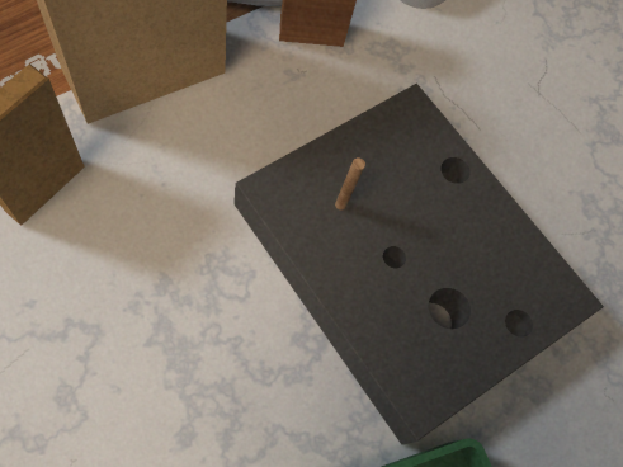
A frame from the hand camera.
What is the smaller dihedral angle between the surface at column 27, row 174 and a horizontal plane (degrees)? about 90 deg
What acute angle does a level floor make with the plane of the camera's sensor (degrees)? about 25 deg
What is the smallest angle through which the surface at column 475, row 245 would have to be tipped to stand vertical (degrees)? about 90 deg
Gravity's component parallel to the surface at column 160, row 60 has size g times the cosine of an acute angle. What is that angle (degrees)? about 0 deg
